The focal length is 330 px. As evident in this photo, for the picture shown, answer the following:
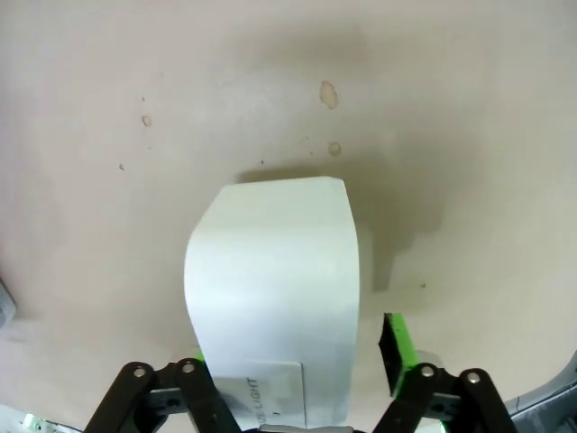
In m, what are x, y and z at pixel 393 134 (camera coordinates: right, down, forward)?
(0.045, -0.037, 0.125)

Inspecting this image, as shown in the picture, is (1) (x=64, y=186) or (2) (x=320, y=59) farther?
(1) (x=64, y=186)

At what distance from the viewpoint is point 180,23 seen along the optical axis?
11.0cm

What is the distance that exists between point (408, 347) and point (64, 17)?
207 millimetres

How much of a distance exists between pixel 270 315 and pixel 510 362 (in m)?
0.221

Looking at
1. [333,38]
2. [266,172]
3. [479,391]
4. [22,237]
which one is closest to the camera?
[479,391]

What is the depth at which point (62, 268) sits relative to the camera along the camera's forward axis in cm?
17.6

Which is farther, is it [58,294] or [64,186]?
[58,294]

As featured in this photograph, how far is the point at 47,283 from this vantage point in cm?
18.5

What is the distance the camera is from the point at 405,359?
10.2 centimetres

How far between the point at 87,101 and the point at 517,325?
28.0cm

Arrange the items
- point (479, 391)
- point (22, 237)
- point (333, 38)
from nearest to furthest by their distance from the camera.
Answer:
point (479, 391)
point (333, 38)
point (22, 237)

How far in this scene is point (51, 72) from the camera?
0.120 m

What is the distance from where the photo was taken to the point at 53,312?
0.653ft

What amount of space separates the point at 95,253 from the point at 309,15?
6.39 inches

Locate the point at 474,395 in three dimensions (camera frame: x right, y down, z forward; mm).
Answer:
(58, 51, 79)

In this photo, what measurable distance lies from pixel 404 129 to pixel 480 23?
0.195 ft

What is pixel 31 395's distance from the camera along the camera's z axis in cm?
30.8

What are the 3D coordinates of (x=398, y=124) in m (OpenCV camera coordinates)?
(0.046, -0.041, 0.123)

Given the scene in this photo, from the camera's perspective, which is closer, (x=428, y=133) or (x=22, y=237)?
(x=428, y=133)

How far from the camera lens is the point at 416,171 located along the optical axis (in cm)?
13.2

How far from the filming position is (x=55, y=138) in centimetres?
13.6

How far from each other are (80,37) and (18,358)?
1.129 feet
